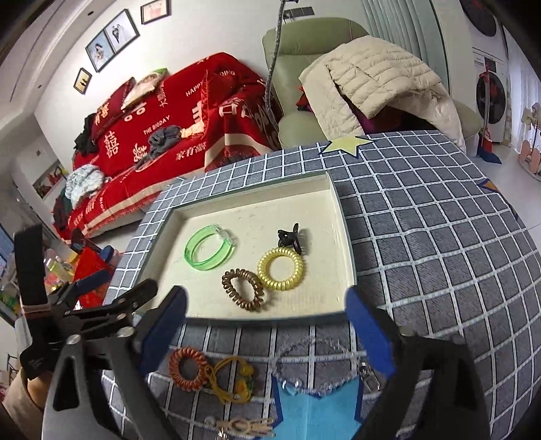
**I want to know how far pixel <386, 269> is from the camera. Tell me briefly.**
That's 7.8 inches.

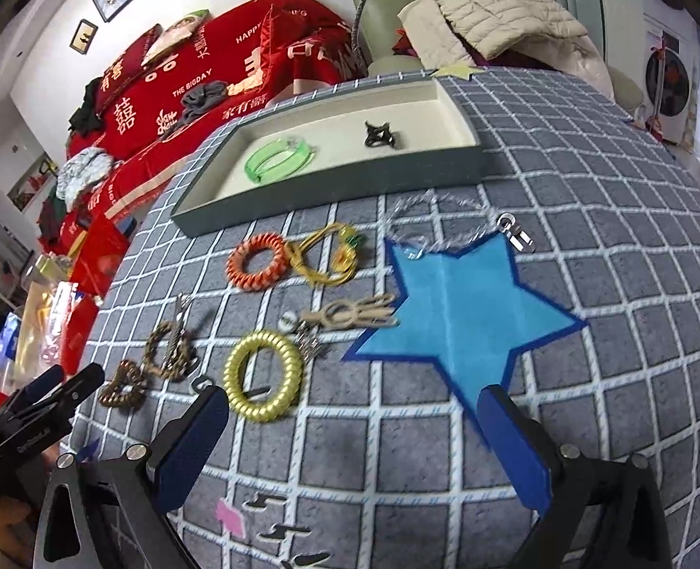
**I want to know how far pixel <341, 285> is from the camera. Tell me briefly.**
That's 7.4 inches.

